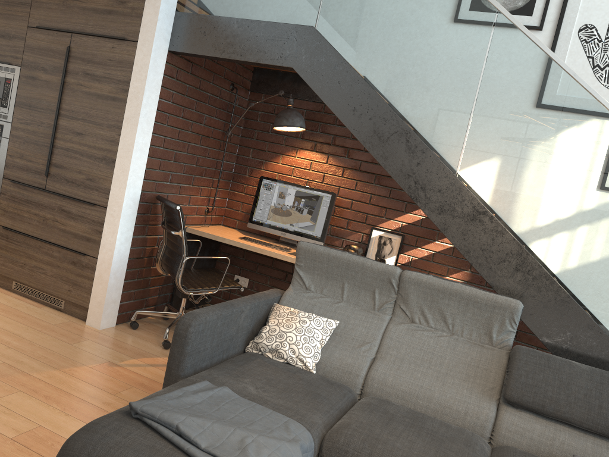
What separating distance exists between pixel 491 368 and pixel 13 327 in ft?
9.62

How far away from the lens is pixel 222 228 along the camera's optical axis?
4.69 metres

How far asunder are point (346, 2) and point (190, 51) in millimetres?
1114

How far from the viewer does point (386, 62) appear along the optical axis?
312 cm

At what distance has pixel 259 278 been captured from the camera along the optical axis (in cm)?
475

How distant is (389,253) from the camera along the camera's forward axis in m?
4.28

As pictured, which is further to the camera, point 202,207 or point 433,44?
point 202,207

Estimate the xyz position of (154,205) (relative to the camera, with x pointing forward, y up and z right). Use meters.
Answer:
(3.93, 0.17, -1.12)

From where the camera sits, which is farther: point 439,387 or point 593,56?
point 593,56

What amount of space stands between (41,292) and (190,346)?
2.20 m

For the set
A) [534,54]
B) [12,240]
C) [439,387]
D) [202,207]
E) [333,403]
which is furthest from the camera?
[202,207]

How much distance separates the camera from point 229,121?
458 centimetres

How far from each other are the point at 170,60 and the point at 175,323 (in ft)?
6.09

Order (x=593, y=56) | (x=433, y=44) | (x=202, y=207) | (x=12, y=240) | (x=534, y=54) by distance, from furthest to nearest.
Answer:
(x=202, y=207)
(x=12, y=240)
(x=593, y=56)
(x=433, y=44)
(x=534, y=54)

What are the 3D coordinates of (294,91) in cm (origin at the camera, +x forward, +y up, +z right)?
(460, 119, -9)

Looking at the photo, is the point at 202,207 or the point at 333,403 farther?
the point at 202,207

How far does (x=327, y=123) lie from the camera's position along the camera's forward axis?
177 inches

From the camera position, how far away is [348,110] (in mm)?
3170

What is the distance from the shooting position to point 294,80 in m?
4.59

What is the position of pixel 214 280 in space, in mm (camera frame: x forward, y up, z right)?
(3932, -388, -672)

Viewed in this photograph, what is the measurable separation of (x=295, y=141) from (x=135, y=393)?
2.53 m

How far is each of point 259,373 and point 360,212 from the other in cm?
219

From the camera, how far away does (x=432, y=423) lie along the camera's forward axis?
238 centimetres
